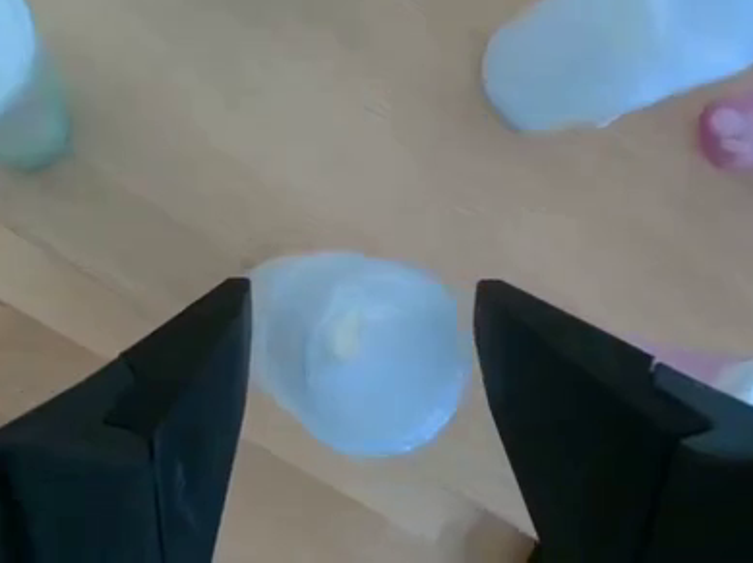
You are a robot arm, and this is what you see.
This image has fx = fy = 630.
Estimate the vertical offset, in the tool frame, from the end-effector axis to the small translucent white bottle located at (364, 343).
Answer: Down by 0.1 cm.
